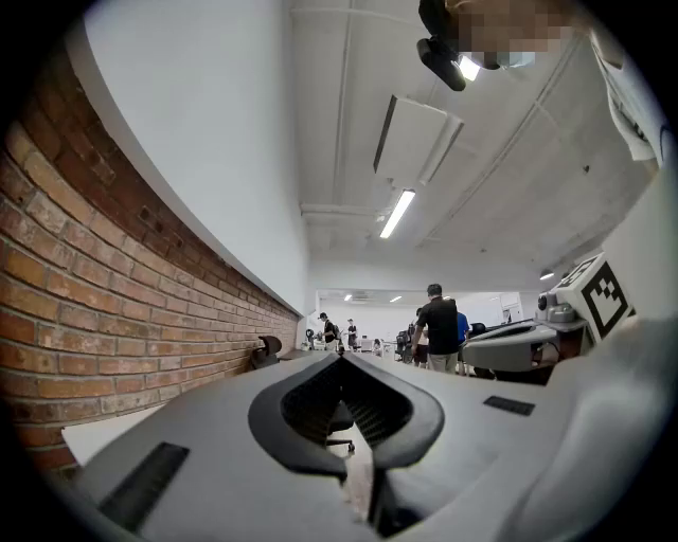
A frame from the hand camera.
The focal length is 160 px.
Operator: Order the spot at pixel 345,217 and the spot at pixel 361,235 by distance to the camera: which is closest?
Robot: The spot at pixel 345,217
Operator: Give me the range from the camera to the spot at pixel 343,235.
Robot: 3.48 meters
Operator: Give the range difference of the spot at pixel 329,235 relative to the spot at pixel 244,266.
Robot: 2.61 meters
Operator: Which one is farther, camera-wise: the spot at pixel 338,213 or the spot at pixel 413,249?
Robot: The spot at pixel 413,249
